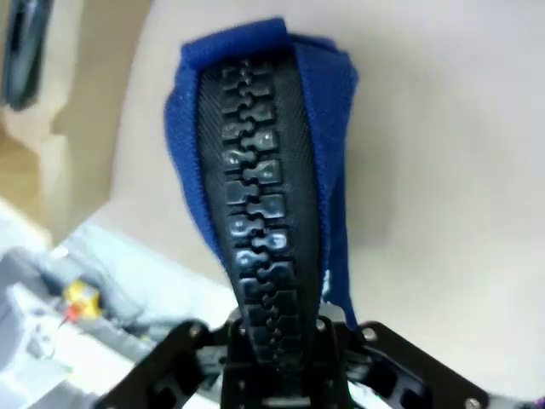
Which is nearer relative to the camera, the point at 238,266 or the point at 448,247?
the point at 238,266

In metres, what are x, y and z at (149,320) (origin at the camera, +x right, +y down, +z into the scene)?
(-0.282, 0.252, 0.654)

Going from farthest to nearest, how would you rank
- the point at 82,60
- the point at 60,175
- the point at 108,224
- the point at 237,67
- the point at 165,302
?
the point at 165,302
the point at 108,224
the point at 60,175
the point at 82,60
the point at 237,67

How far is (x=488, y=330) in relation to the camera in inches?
10.01

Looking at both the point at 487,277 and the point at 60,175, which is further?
the point at 487,277

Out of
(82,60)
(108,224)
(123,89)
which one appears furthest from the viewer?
(108,224)

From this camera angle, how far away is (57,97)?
14.1 centimetres

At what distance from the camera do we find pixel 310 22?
6.26 inches

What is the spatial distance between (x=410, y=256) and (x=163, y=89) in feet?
0.75

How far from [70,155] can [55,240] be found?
0.08 meters

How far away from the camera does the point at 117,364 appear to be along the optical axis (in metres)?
0.67

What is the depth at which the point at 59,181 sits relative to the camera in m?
0.18

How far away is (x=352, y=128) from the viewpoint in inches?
7.46

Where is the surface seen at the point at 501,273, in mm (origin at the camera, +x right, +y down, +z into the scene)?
(201, 53, 216)

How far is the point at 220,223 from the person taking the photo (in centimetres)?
7.5

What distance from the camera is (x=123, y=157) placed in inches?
9.75

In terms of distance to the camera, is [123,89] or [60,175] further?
[123,89]

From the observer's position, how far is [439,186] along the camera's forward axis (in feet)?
0.64

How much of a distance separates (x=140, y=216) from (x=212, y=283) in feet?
0.33

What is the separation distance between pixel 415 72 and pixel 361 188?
0.09m

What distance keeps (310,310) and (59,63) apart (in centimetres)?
17.4

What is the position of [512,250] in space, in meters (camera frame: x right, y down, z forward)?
(0.200, 0.032, 0.202)

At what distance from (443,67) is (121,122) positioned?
23.9 centimetres
